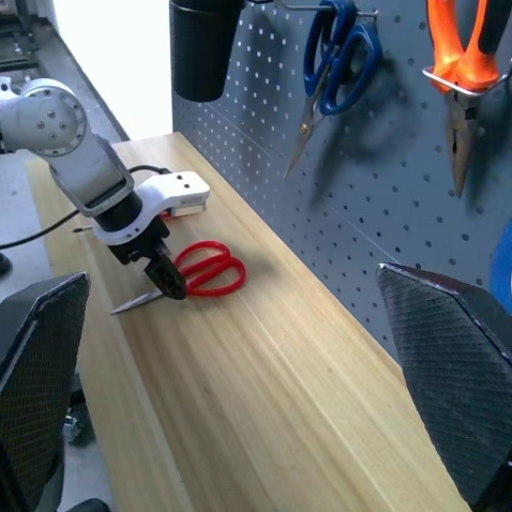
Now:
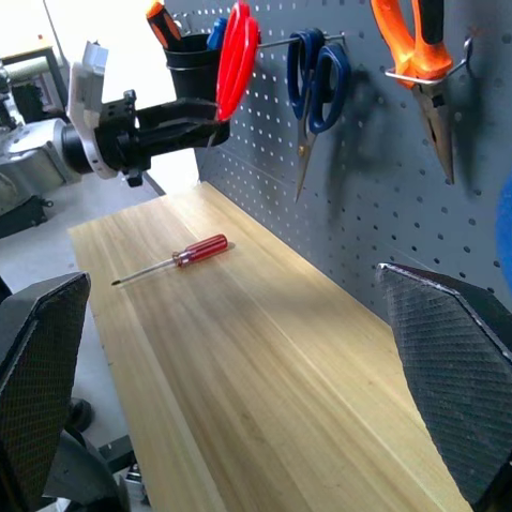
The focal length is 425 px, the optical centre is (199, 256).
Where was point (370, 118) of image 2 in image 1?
[383, 109]
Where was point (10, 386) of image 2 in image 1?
on the gripper
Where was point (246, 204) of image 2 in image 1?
[222, 165]
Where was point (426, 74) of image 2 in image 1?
[470, 84]
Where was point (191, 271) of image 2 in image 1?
hidden
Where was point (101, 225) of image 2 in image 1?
hidden
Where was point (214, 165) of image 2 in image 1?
[192, 117]
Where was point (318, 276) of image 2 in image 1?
[288, 255]
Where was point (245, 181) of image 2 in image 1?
[226, 142]
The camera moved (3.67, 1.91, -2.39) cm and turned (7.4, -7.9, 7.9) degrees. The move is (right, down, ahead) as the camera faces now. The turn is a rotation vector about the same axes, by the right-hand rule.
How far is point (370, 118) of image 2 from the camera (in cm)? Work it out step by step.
Match in image 1: (383, 109)
Lens distortion: small
Corrected for the turn = (383, 109) rotated by (-7.4, 7.9, -7.9) degrees = (428, 132)
Shift in x = 428 - 370 = 58 px
Pixels from centre = 428 - 199 = 229 px
Depth = (focal length * move right - pixels from centre * move ahead) / shift = (425 * 3.67 - 229 * (-2.39)) / 58 = (1559.75 - (-547.31)) / 58 = 2107.06 / 58 = 36.3 cm
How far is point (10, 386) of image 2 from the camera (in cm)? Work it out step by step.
Match in image 1: it moves with the camera, so can't triangulate
Depth ~ 6.2 cm
